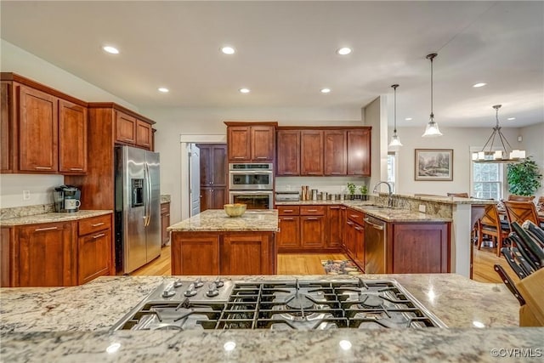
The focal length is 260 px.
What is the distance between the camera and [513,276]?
324cm

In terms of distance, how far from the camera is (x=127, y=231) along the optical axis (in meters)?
3.44

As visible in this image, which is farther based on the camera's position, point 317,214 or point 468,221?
point 317,214

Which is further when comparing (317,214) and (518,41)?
(317,214)

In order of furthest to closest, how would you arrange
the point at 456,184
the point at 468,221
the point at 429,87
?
the point at 456,184 > the point at 429,87 > the point at 468,221

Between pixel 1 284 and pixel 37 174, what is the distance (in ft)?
3.83

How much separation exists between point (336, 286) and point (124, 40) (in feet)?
9.89

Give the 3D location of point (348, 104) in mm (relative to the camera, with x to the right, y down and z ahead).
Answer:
(1451, -1443, 4953)

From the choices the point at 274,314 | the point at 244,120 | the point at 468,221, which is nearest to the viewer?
the point at 274,314

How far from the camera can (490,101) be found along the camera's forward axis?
15.4 feet

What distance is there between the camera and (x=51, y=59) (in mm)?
3133

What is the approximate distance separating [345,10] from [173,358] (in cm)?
256

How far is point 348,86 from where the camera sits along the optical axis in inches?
155

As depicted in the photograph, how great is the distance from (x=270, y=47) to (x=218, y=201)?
4822 mm

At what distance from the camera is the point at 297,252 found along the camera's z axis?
4.56 meters

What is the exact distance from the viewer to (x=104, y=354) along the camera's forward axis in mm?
451

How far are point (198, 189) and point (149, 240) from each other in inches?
90.7

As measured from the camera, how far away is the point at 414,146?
6820 millimetres

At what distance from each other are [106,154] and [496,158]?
673 centimetres

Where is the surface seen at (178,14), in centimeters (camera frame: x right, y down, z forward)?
(-80, -142, 224)

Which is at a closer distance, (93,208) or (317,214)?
(93,208)

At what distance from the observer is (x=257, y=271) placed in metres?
2.30

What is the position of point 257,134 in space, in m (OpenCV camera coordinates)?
(-0.25, -0.83, 4.66)
